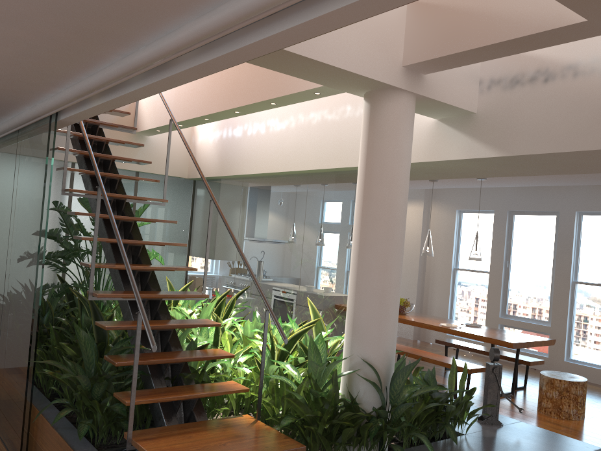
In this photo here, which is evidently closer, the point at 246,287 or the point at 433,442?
the point at 433,442

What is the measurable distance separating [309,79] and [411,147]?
758 mm

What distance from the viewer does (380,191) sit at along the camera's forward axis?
3487 millimetres

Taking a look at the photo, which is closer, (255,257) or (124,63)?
(124,63)

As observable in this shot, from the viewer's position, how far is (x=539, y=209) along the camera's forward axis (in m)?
8.57

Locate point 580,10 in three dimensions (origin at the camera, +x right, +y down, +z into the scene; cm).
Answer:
(121, -93, 248)

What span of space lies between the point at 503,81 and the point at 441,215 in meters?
6.39

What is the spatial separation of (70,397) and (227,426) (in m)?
1.19

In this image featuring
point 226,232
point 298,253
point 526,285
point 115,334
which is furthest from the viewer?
point 526,285

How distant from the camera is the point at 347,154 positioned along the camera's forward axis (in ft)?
16.2

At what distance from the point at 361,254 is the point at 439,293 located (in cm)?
677

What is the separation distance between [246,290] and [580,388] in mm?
3623

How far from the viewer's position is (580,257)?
815 cm

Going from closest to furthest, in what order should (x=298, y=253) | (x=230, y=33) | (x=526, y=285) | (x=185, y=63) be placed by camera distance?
(x=230, y=33) → (x=185, y=63) → (x=298, y=253) → (x=526, y=285)

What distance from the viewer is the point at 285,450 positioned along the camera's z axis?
2954 mm

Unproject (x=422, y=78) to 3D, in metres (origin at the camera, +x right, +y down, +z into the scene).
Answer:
(0.75, -0.91, 3.57)

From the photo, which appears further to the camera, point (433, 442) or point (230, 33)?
point (433, 442)

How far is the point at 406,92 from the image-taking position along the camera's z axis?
3.52 meters

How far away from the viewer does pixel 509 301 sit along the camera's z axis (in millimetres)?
8931

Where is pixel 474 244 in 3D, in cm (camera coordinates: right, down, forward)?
(205, 22, 678)

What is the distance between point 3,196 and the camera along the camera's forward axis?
4.76 meters

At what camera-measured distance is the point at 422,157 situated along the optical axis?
4.27 m

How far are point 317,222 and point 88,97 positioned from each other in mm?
2595
